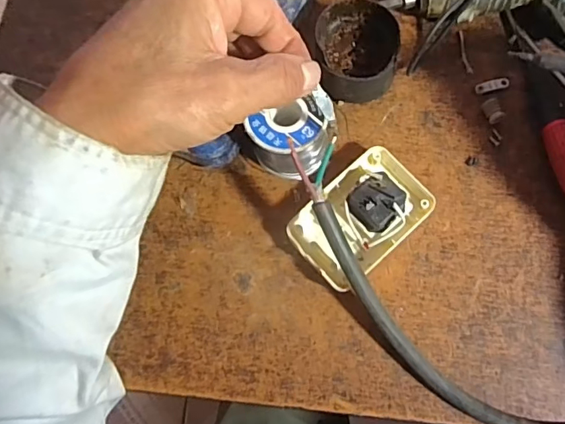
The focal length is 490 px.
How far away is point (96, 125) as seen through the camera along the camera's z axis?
214mm

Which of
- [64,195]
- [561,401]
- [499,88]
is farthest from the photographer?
[499,88]

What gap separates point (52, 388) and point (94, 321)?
0.04 meters

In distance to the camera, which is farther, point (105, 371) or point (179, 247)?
point (179, 247)

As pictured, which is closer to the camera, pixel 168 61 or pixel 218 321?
pixel 168 61

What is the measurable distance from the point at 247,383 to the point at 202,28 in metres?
0.21

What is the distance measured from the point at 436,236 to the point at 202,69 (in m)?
0.19

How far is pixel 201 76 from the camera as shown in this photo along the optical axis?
21.8 centimetres

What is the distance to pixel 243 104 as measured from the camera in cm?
22.7

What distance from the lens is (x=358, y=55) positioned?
347mm

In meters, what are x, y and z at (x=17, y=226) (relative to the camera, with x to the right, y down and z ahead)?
(-0.105, 0.006, 0.217)

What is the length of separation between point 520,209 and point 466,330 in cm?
9.3

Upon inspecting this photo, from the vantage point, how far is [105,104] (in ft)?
0.70

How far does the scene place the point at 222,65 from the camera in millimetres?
224

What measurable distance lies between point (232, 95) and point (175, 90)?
24 mm

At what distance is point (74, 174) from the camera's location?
21.3 cm

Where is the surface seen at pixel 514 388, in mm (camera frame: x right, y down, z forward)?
(149, 113, 293)

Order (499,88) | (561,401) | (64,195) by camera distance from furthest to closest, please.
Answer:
(499,88)
(561,401)
(64,195)

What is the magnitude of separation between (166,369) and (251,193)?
0.13 metres

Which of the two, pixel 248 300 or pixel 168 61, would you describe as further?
pixel 248 300

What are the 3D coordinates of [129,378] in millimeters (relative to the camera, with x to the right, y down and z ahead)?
(-93, 104, 321)

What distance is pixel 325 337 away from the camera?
1.032ft

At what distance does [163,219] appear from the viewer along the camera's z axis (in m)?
0.35
